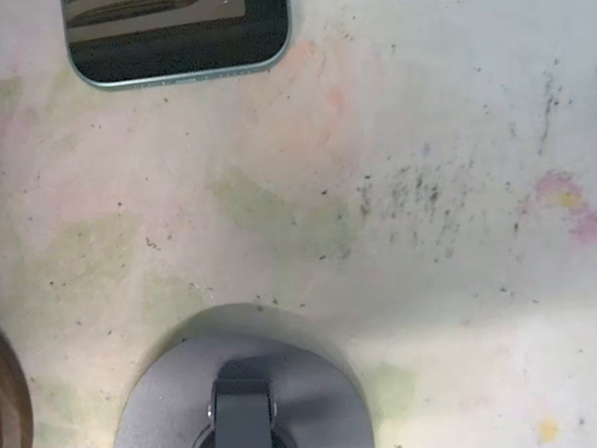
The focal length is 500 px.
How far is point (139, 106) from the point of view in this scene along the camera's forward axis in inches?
6.42

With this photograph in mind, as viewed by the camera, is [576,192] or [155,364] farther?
[576,192]

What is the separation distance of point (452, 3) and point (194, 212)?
0.344ft

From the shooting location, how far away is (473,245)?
17.5 centimetres

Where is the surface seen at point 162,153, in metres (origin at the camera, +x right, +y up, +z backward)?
(-0.045, 0.021, -0.164)

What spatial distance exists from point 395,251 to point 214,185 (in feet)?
0.206

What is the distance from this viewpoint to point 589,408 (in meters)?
0.180

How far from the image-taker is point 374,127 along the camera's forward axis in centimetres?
17.1

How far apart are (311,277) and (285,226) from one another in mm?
18

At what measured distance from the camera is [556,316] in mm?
179

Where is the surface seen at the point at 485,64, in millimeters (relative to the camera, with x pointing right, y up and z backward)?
(59, 48, -175)

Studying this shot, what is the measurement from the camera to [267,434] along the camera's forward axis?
13.2 cm

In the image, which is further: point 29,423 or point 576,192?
point 576,192

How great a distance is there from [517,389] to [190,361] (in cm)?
10.9

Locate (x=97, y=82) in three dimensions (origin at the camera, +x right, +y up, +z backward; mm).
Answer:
(-64, 41, -155)

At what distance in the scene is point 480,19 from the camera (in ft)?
0.573

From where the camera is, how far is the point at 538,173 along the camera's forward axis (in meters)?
0.177

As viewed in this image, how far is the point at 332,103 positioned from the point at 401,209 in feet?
0.130

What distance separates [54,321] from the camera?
0.160 metres

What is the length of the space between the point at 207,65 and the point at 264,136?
0.028 metres
